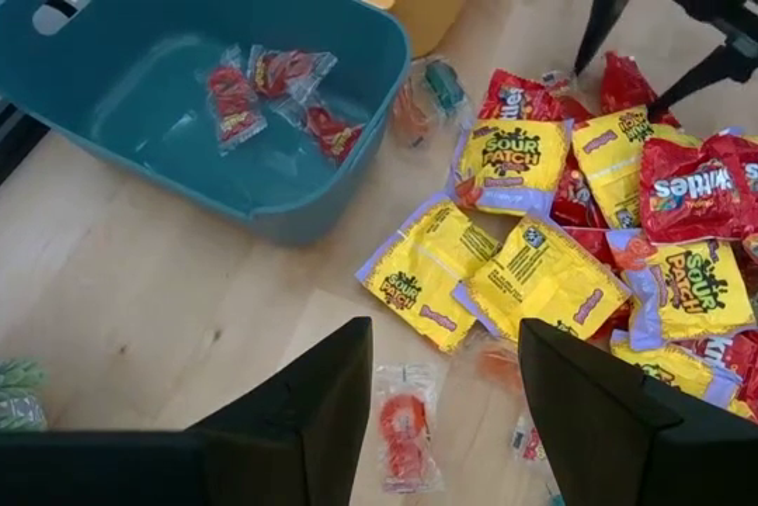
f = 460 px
### Would shifting the teal bin located at (98, 78) to the right be the way to align it with the stationary gripper? Return a boolean.
True

### gripper left of the candy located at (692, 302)? Return a boolean.
True

### Going by the image alone, is the yellow packet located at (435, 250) on the right or the left of the candy?
Left.

### To be placed on the candy, does the teal bin located at (98, 78) have to go down or up in the frame?
Down.

### Direction in the image for moving the teal bin located at (98, 78) to the yellow packet? Answer up or down.
Down.

